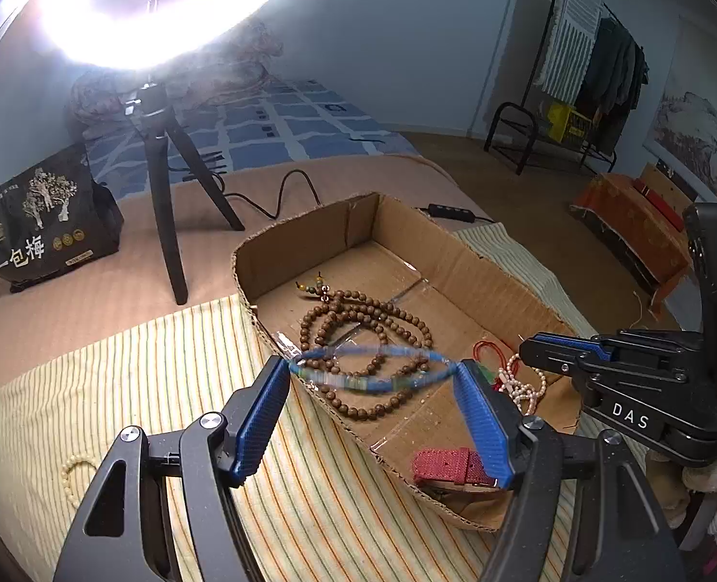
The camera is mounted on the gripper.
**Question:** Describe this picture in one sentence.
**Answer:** A gripper holds a blue band over an open cardboard box containing brown beads, a red strap and other small items, with a bright light on a tripod behind it.

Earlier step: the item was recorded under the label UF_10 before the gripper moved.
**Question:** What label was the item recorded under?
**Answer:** UF_10

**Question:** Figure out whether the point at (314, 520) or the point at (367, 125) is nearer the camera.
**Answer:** point at (314, 520)

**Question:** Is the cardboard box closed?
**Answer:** No, it's open.

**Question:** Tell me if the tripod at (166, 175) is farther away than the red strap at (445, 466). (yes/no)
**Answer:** yes

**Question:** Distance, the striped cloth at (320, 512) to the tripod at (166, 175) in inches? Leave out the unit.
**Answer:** 11.3

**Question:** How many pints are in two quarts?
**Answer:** Four pints

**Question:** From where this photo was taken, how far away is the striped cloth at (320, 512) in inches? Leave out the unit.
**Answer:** 6.0

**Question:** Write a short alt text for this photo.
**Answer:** Gripper jaws stretching a blue band above an open box of beaded jewellery in a bedroom.

